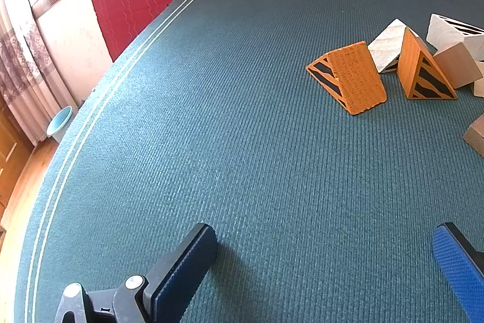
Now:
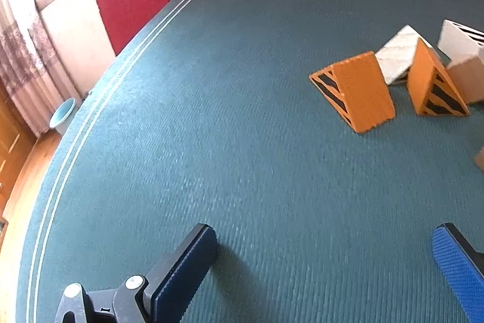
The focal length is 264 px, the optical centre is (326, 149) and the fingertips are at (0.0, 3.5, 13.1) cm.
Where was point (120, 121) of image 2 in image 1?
[124, 114]
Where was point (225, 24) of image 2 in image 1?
[225, 24]
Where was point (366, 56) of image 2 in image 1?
[358, 45]
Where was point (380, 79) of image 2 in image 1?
[372, 67]
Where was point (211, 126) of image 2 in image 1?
[213, 114]
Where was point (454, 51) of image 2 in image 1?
[441, 42]
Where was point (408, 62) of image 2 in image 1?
[397, 51]
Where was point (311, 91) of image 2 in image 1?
[307, 79]
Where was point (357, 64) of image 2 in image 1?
[350, 52]
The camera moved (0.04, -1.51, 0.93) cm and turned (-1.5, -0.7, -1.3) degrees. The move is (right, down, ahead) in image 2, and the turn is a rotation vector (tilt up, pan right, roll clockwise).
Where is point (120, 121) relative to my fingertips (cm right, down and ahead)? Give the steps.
Same point in image 1: (124, 114)
Lens distortion: too large to triangulate
Depth ≈ 15.9 cm
Right of the camera ≈ -16.2 cm
Down from the camera ≈ -2.2 cm
Offset = (right, down, depth) − fingertips = (-16.2, -2.2, 15.9) − (0.0, 3.5, 13.1) = (-16.2, -5.7, 2.8) cm
Is that point where the fingertips would close? no
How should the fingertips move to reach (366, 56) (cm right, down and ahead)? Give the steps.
Same point in image 1: (358, 45)
Lens distortion: too large to triangulate
Depth ≈ 14.3 cm
Right of the camera ≈ 2.3 cm
Down from the camera ≈ -5.3 cm
Offset = (right, down, depth) − fingertips = (2.3, -5.3, 14.3) − (0.0, 3.5, 13.1) = (2.3, -8.8, 1.2) cm
Is that point where the fingertips would close? no
